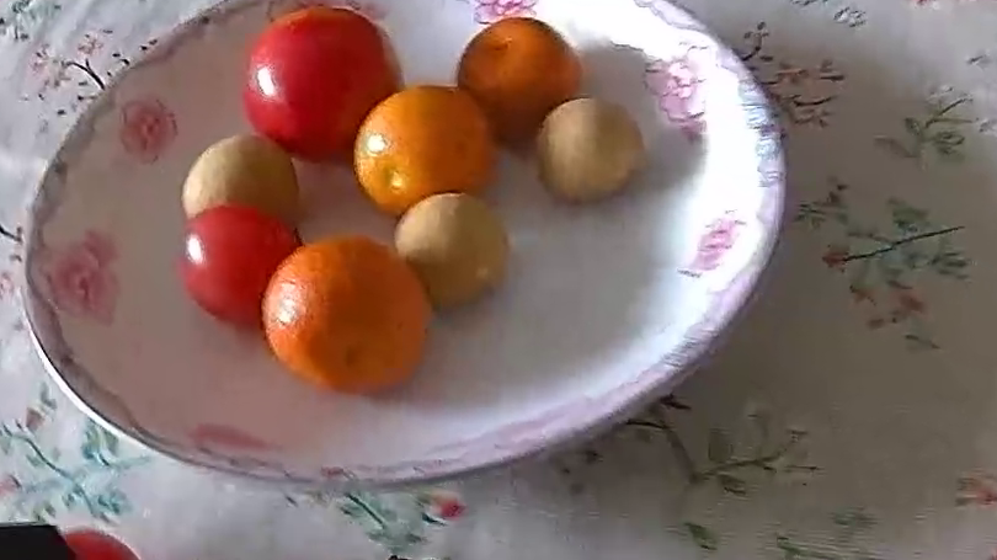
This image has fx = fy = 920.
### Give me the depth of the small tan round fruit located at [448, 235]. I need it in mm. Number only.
200

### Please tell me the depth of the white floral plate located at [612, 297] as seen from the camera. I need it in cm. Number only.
20.4

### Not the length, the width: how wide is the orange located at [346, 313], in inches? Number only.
1.3

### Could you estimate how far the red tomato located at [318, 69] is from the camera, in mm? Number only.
220

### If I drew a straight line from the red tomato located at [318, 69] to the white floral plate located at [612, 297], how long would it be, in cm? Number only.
9.3

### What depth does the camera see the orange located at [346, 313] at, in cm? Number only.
18.5

